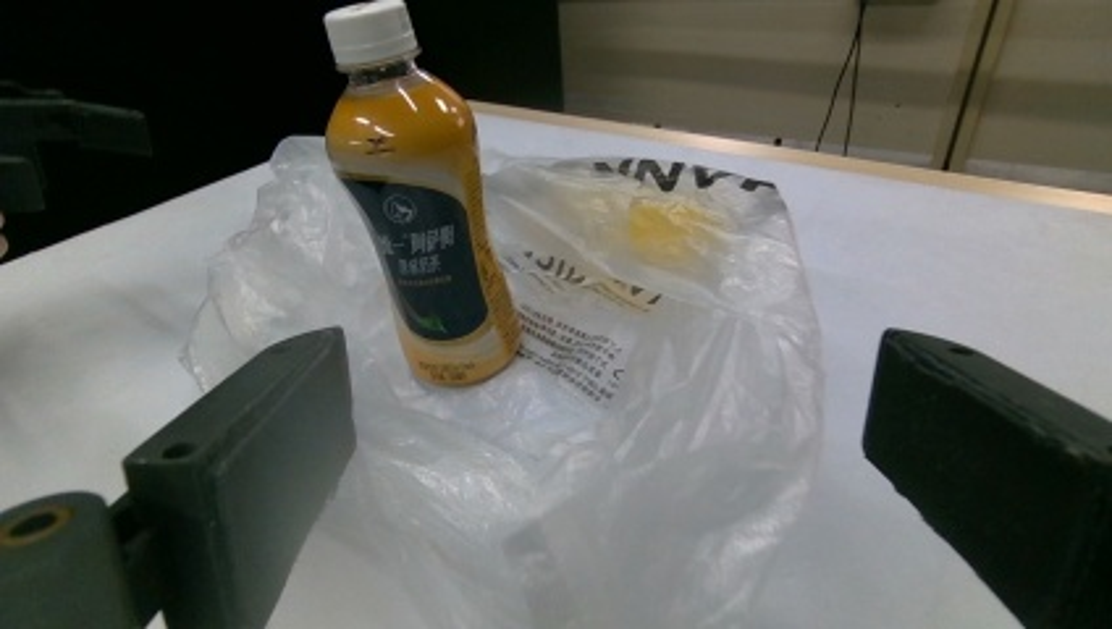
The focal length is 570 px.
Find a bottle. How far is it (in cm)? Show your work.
Location: (420, 208)
Edges: (361, 213), (479, 168)
Size in pixels = sqrt((479 - 361)^2 + (213 - 168)^2) = 126 px
Real size ≈ 5.0 cm
Depth = focal length * real size / size in pixels = 570 * 5.0 / 126 = 22.6 cm
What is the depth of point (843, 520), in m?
0.201
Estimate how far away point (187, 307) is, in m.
0.375
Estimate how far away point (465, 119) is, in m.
0.223
